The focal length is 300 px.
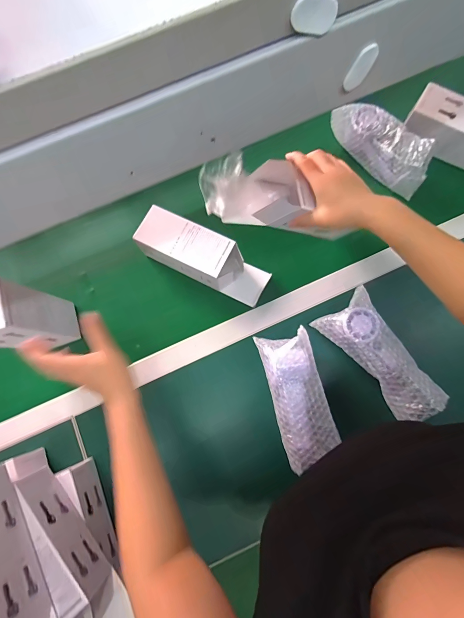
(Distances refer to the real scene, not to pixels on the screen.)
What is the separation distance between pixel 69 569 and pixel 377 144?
0.781 meters

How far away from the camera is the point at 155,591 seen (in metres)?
0.261

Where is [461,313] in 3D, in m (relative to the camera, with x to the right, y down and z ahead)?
(0.264, 0.005, 0.344)

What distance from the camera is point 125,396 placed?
14.38 inches

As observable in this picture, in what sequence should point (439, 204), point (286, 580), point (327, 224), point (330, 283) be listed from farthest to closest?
point (439, 204), point (330, 283), point (327, 224), point (286, 580)

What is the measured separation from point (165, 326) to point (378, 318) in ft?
1.197

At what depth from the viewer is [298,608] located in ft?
0.624

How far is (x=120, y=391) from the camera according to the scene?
14.28 inches

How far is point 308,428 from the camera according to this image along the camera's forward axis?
438 mm

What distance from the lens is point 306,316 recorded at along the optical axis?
1.806 feet

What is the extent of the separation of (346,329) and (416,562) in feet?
1.061

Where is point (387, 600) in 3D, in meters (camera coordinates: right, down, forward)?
(0.087, 0.164, 0.168)

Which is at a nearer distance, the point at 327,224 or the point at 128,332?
the point at 327,224

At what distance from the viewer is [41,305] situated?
471 mm

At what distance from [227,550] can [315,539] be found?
305 millimetres

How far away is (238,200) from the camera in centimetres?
40.6

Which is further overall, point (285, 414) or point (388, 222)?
point (285, 414)

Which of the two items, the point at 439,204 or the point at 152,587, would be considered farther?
the point at 439,204

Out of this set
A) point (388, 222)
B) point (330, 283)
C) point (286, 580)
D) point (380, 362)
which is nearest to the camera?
point (286, 580)

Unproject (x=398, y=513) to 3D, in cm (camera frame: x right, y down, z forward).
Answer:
(11.3, 13.9, 20.2)

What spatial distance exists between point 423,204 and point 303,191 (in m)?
0.371

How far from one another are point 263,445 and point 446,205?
2.075 feet

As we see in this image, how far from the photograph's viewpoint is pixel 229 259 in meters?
0.496
